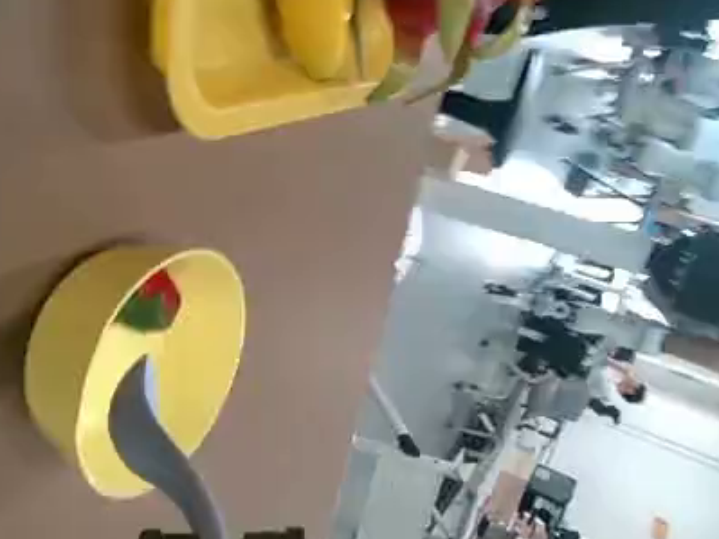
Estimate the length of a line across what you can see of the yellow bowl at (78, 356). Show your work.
Actual size ≈ 11.4 cm
Edges: (49, 439), (232, 268)
Apparent size = √((232 - 49)² + (439 - 268)²) = 250 px
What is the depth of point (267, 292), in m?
0.474
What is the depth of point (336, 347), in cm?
62.0
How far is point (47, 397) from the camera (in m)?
0.287
